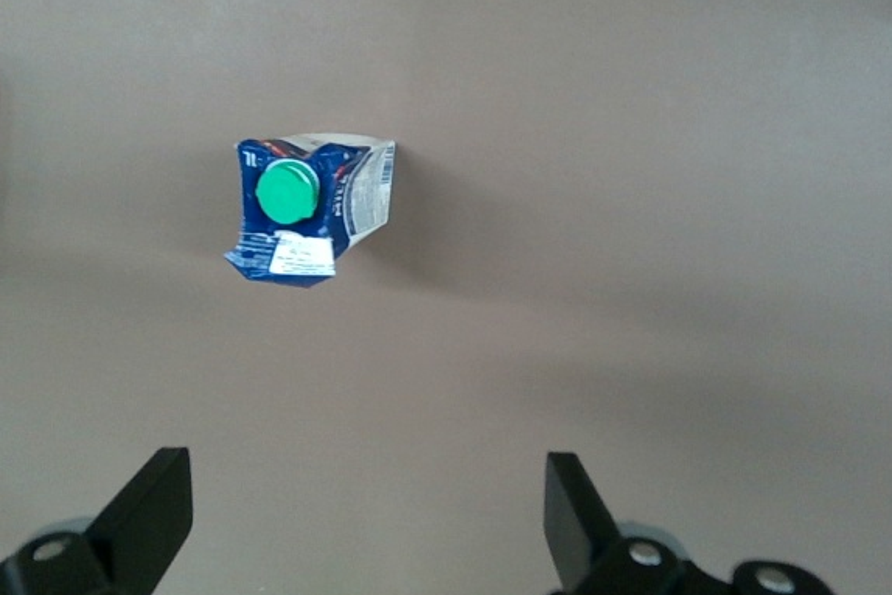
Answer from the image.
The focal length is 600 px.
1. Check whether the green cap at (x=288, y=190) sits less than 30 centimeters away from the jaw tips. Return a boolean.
True
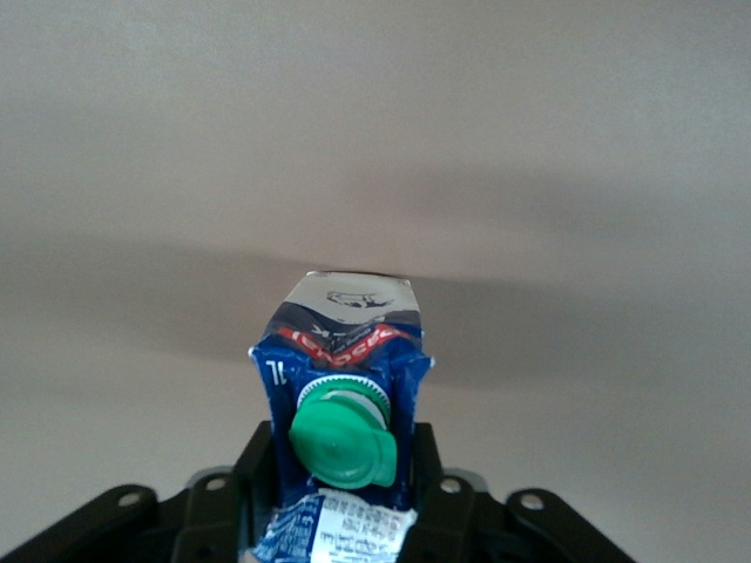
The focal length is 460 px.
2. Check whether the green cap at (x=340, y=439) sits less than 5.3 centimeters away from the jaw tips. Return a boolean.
True
